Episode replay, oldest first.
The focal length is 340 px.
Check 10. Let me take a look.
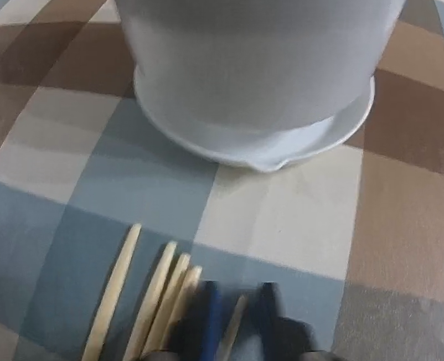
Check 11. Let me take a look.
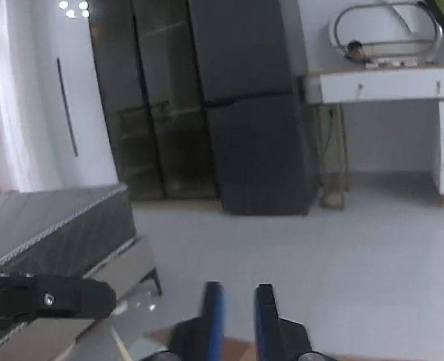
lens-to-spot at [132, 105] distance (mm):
2114
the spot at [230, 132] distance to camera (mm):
1782
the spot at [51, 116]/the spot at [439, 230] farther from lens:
spot at [51, 116]
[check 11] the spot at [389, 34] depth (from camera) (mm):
1709
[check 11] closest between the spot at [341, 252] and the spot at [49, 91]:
spot at [341, 252]
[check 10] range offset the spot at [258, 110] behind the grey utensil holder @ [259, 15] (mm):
37
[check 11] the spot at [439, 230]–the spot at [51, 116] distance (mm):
2751
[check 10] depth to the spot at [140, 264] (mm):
134
